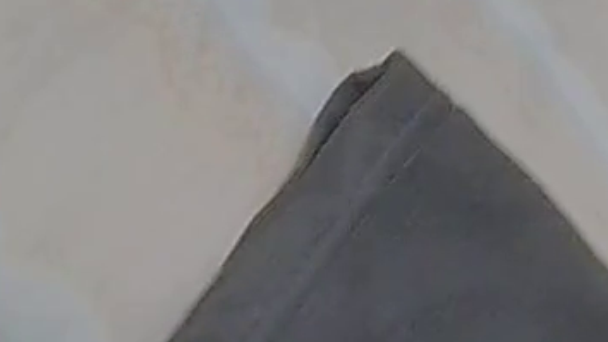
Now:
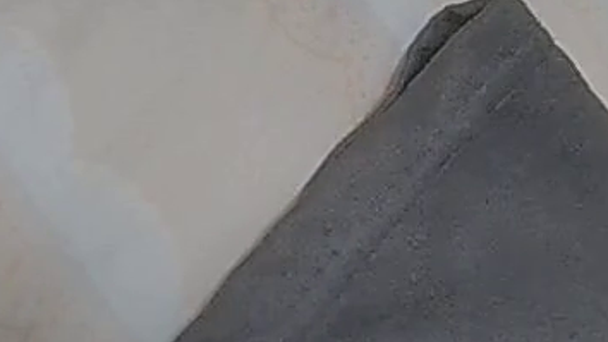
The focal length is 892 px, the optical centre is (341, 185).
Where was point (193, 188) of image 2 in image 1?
[118, 274]
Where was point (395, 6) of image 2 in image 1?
[302, 77]
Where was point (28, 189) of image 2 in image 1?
out of view
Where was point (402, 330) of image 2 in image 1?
out of view
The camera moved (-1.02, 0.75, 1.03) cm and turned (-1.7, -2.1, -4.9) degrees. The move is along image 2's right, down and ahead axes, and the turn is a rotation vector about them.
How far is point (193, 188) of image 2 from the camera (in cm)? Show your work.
In image 1: (118, 274)
Lens distortion: small
With the camera's turn undone = (118, 274) rotated by (1.7, 2.1, 4.9) degrees = (147, 229)
Disparity in x = 147 − 193 = -46 px
Pixels from centre = 147 − 341 = -194 px
Depth = (focal length × move right − pixels from centre × move ahead) / disparity = (892 × (-1.02) − (-194) × 1.03) / (-46) = (-909.84 − (-199.82)) / (-46) = -710.02 / (-46) = 15.4 cm
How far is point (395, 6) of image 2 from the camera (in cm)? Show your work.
In image 1: (302, 77)
Lens distortion: small
With the camera's turn undone = (302, 77) rotated by (1.7, 2.1, 4.9) degrees = (345, 49)
Disparity in x = 345 − 395 = -50 px
Pixels from centre = 345 − 341 = 4 px
Depth = (focal length × move right − pixels from centre × move ahead) / disparity = (892 × (-1.02) − 4 × 1.03) / (-50) = (-909.84 − 4.12) / (-50) = -913.96 / (-50) = 18.3 cm
